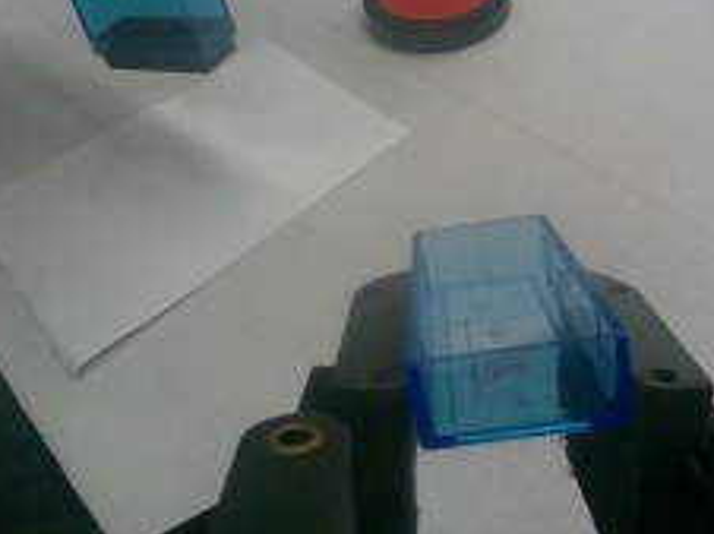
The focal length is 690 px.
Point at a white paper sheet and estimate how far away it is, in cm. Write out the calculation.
Location: (121, 225)
Opposite edges: (23, 291), (326, 79)
Apparent size = sqrt((326 - 23)**2 + (291 - 79)**2) = 370 px
True size ~ 14.9 cm
Depth = focal length * true size / apparent size = 690 * 14.9 / 370 = 27.8 cm
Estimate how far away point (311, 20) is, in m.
0.332
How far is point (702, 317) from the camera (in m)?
0.213
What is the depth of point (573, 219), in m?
0.242
